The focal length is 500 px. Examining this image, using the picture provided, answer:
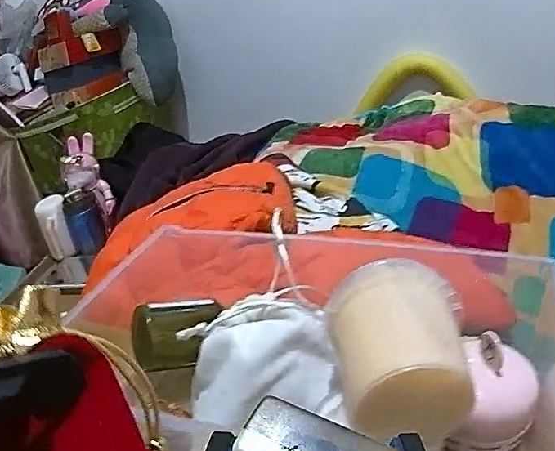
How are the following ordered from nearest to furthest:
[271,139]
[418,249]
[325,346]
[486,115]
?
[325,346], [418,249], [486,115], [271,139]

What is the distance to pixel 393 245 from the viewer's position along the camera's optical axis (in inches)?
11.33

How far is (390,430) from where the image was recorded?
189mm

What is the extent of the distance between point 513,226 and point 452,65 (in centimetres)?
103.6

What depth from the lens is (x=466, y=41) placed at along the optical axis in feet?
4.759

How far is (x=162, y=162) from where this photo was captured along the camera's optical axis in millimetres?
1053

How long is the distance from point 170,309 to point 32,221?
1796mm

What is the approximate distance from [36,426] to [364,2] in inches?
64.02

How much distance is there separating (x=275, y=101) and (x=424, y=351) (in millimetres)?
1709

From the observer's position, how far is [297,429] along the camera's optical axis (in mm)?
101

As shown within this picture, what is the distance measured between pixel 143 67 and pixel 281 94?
19.79 inches

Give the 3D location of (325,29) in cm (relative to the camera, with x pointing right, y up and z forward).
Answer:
(15.0, 66.5, 161.0)

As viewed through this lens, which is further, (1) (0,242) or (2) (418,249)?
(1) (0,242)

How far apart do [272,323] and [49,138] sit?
1.667 meters

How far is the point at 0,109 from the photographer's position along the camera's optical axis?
1.699m

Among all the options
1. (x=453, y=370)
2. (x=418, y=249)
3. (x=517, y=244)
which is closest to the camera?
(x=453, y=370)

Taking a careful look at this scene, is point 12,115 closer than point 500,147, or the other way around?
point 500,147

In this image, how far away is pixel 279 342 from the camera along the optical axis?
0.804 ft

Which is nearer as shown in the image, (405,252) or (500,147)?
(405,252)

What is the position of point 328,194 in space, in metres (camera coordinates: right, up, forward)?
(0.066, 0.042, 0.665)

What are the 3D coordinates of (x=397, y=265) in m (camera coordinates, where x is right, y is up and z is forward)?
(0.054, -0.017, 0.223)

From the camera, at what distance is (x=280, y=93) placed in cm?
179.2

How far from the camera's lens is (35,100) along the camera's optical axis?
1.693 m
